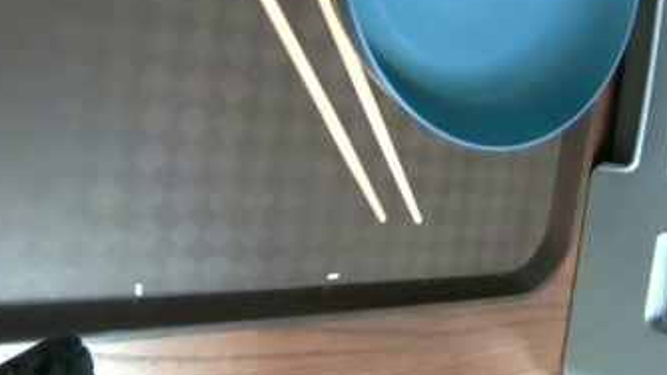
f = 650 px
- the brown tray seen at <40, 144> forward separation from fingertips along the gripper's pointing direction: 16.7 cm
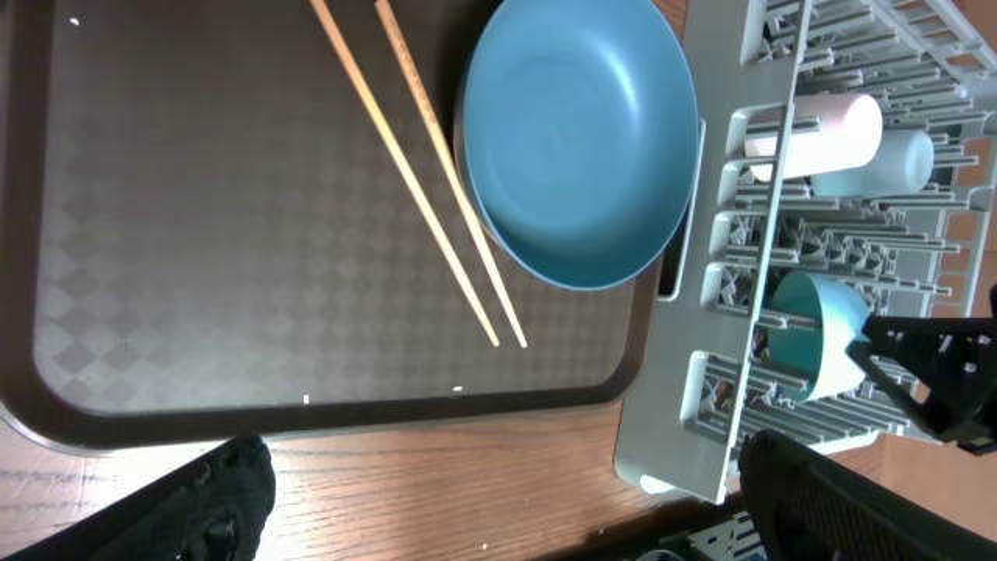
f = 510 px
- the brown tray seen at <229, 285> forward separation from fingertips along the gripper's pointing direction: 16.8 cm
